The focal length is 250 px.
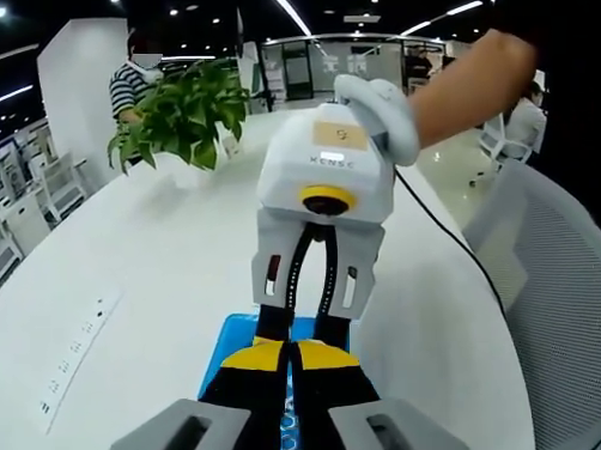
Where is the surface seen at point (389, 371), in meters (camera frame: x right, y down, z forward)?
(0.094, 0.151, 0.219)

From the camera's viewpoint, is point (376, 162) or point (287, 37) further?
point (287, 37)

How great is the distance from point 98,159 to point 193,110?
263.4 cm

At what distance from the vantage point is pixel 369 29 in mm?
4506

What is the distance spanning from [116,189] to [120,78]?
2.622 feet

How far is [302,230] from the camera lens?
0.551ft

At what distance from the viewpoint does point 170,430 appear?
40 millimetres

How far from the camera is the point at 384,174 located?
0.365ft

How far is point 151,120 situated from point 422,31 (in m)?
6.552

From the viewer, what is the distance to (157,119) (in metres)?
0.497

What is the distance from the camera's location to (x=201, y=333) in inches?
10.96

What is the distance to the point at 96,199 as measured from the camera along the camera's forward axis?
74.7cm

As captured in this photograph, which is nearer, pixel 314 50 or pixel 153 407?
pixel 153 407

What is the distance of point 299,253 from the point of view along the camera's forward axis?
17.1 centimetres

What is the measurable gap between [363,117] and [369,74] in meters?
6.509

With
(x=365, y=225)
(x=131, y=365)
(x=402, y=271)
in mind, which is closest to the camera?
(x=365, y=225)

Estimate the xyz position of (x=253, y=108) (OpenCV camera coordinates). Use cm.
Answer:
(-42.9, -108.5, 214.7)
